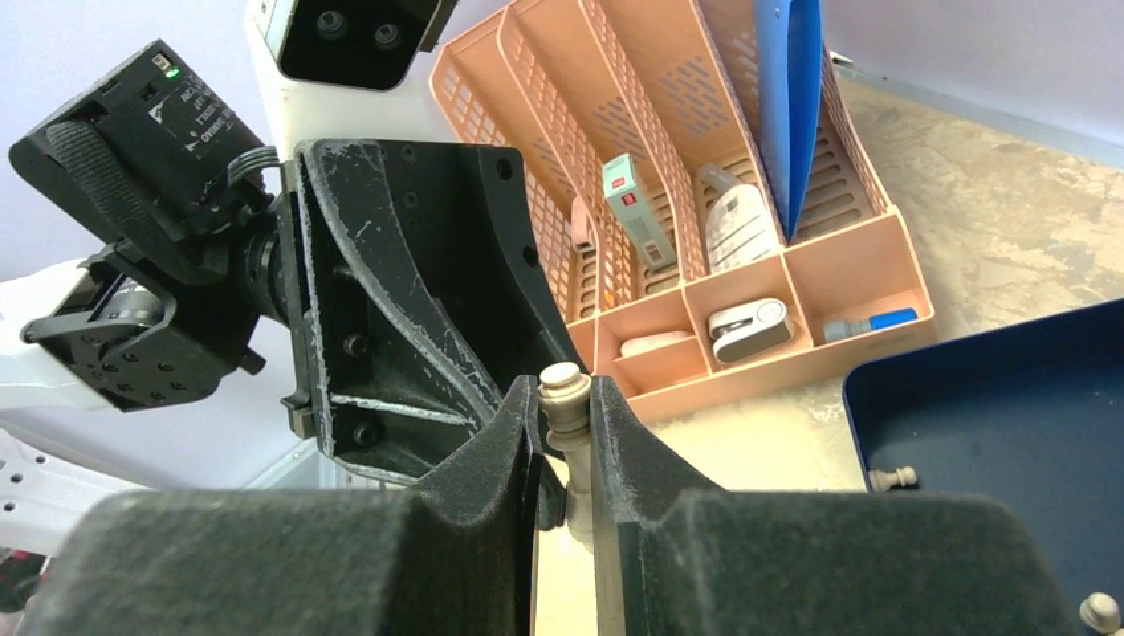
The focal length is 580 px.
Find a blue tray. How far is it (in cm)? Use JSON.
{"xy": [989, 410], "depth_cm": 37.7}
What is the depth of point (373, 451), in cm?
18.3
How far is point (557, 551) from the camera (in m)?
0.49
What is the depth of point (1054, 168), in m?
0.45
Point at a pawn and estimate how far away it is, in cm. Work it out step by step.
Pixel: (903, 477)
Endpoints: (869, 482), (916, 476)
Span in pixels = √((916 − 869)² + (482 − 476)²) = 47 px
True span ≈ 2.9 cm
Depth = focal length × true span / span in pixels = 580 × 2.9 / 47 = 35.8 cm
